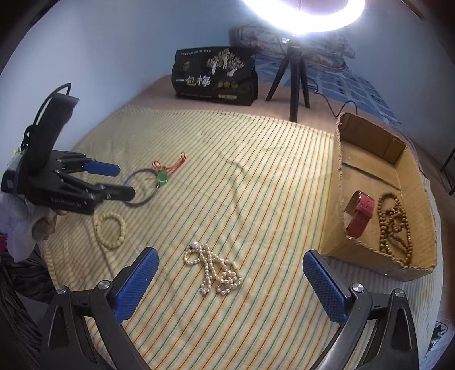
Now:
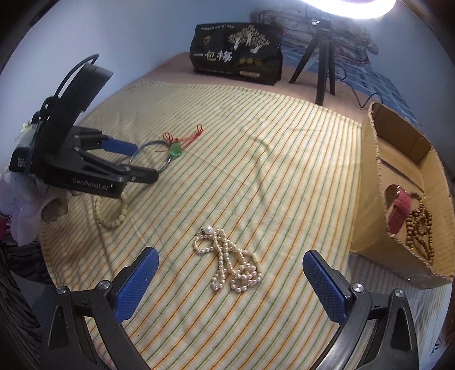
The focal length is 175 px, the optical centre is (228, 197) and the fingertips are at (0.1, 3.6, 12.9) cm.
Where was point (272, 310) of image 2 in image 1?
[253, 308]
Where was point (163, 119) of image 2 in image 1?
[150, 147]
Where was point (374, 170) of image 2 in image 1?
[336, 181]
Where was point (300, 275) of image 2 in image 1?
[275, 277]
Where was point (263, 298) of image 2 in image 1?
[244, 298]
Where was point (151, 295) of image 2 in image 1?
[152, 301]
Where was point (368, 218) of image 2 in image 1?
[332, 224]
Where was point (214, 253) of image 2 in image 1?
[201, 264]
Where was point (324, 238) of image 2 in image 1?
[296, 245]
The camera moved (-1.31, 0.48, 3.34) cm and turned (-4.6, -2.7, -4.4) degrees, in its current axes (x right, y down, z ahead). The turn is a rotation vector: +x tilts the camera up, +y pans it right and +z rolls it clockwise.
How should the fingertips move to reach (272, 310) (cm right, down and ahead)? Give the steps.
In image 1: (253, 308)
Lens distortion: too large to triangulate
Estimated depth ≈ 12.2 cm
Right of the camera ≈ 3.6 cm
Down from the camera ≈ 9.5 cm
From the fingertips = (right, down, depth) - fingertips = (3.6, 9.5, 12.2) - (0.1, 3.6, 12.9) = (3.5, 5.9, -0.7) cm
If I closed now, would that point be between the fingertips? no
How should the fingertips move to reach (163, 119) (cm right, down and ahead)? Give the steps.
In image 1: (150, 147)
Lens distortion: too large to triangulate
Estimated depth ≈ 26.8 cm
Right of the camera ≈ -11.4 cm
Down from the camera ≈ -13.6 cm
From the fingertips = (right, down, depth) - fingertips = (-11.4, -13.6, 26.8) - (0.1, 3.6, 12.9) = (-11.5, -17.2, 13.9) cm
If I closed now, would that point be between the fingertips? no
